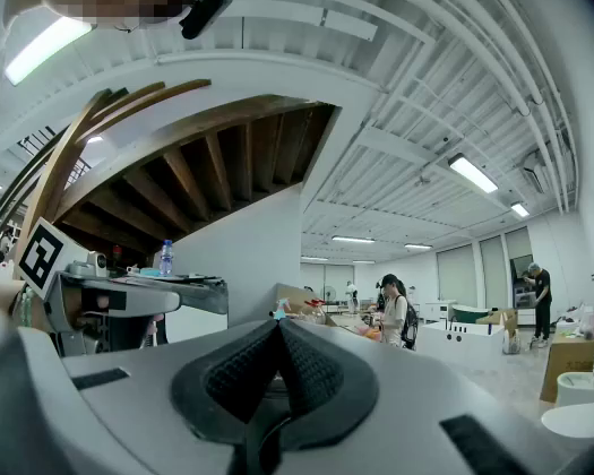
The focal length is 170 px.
The spot at pixel 165,222 vs the spot at pixel 354,232, which is nearer the lens? Format: JSON -> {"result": "spot at pixel 165,222"}
Is the spot at pixel 207,252 further back in the scene than the spot at pixel 157,238? Format: JSON -> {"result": true}
Relative to the spot at pixel 213,97, how far back does the spot at pixel 257,271 sit in metres? No need to be exact. Format: JSON -> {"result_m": 1.1}
Any idea how far the spot at pixel 353,167 is from the spot at pixel 257,271 in metres? No need to be exact. Format: JSON -> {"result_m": 1.8}
